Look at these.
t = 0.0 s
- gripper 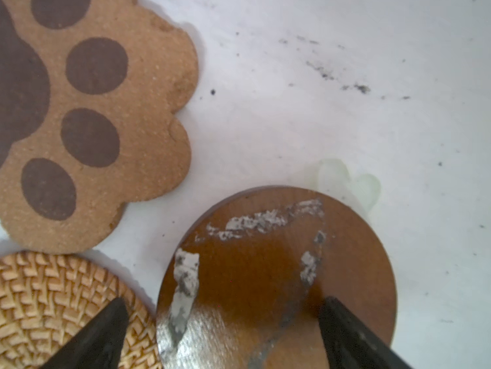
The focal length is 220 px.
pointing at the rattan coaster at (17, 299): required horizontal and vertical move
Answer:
0.086 metres left, 0.005 metres up
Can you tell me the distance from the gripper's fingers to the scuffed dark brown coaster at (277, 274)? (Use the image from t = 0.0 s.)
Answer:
about 0.027 metres
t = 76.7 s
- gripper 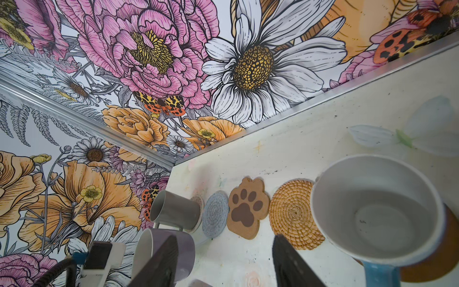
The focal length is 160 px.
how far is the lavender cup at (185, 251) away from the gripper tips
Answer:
about 0.240 metres
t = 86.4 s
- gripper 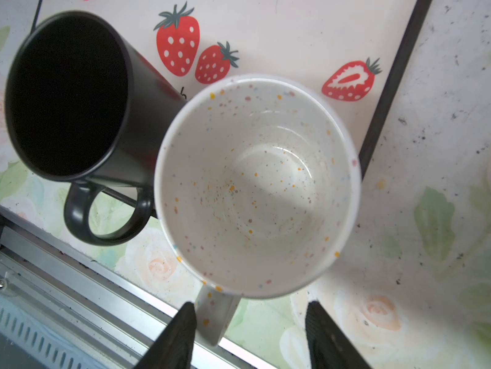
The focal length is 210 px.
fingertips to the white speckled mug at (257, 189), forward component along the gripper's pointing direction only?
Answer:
about 0.083 metres
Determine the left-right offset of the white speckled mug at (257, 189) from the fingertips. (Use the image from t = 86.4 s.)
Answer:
0.007 metres right
